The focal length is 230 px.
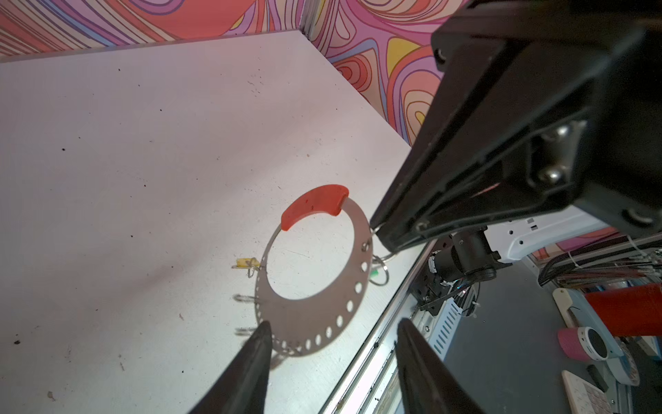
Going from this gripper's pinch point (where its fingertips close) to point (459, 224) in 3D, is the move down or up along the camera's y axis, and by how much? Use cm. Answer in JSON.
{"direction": "up", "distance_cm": 4.2}

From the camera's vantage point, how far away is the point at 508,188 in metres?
0.104

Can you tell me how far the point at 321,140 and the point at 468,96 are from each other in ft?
1.646

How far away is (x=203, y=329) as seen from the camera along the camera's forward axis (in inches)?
12.37

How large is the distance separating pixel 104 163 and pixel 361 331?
0.484 metres

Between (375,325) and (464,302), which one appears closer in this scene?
(375,325)

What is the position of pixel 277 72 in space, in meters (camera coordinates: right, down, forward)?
(-0.152, -0.327, 0.622)

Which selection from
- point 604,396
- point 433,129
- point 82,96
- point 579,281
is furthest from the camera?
point 579,281

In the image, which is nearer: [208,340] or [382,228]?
[382,228]

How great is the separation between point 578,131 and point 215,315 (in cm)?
39.0

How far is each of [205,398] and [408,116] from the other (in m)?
0.776

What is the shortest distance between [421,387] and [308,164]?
1.561ft

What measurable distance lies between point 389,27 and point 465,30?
68.1cm

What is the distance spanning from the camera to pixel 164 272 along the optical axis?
12.89 inches

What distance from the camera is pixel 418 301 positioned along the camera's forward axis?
457 mm

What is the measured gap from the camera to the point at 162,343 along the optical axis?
293 mm

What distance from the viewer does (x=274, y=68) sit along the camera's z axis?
24.65 inches

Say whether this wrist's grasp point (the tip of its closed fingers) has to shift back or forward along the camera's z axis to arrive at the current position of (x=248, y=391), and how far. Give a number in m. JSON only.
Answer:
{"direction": "back", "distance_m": 0.022}

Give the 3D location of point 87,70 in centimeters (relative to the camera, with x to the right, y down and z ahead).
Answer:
(-45.1, -22.7, 42.4)

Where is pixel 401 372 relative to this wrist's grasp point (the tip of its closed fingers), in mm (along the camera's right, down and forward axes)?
(23, 0, -19)

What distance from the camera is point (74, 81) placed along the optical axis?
0.405m

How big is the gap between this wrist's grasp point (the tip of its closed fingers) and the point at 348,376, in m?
0.328

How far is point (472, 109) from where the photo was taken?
0.086 meters

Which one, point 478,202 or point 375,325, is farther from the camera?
point 375,325

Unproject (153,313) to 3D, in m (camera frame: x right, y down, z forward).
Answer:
(-0.236, 0.134, 0.303)

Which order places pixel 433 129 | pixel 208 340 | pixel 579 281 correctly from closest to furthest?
pixel 433 129 → pixel 208 340 → pixel 579 281

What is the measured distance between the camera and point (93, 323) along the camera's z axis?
27.8 centimetres
